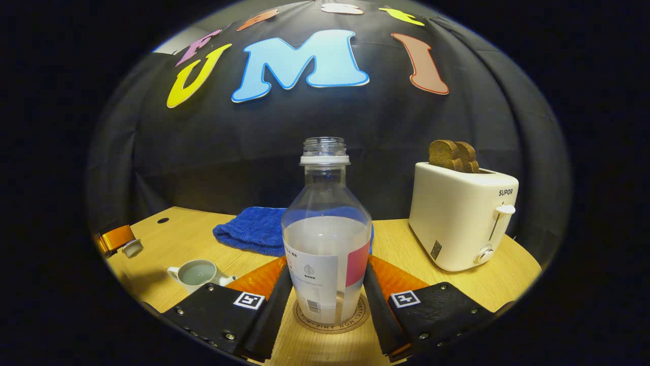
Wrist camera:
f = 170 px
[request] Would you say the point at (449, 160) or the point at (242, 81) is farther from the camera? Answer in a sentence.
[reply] Comparing how far the point at (449, 160) and the point at (242, 81) are from the camera, the farther is the point at (242, 81).
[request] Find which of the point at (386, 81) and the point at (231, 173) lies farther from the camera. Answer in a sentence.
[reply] Out of the point at (386, 81) and the point at (231, 173), the one further from the camera is the point at (231, 173).
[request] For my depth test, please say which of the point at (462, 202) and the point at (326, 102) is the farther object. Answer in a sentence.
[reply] Given the point at (462, 202) and the point at (326, 102), the farther one from the lens is the point at (326, 102).
